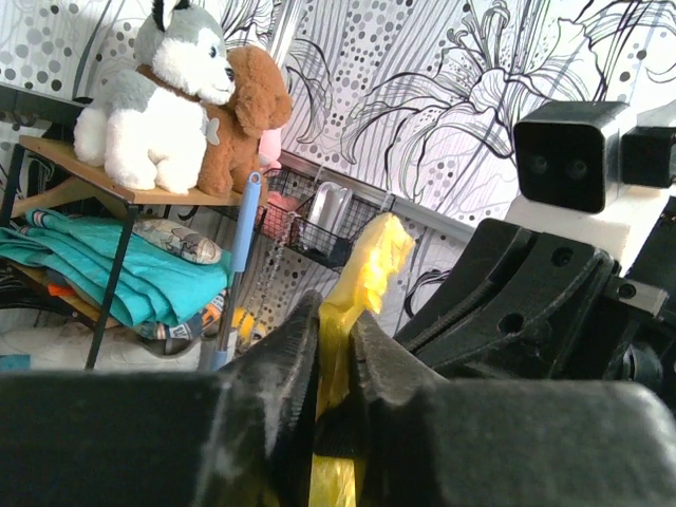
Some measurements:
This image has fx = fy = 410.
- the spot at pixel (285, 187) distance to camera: 35.4 inches
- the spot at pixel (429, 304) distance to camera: 7.0 inches
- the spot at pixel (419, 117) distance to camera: 31.2 inches
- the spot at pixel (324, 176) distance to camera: 33.8 inches
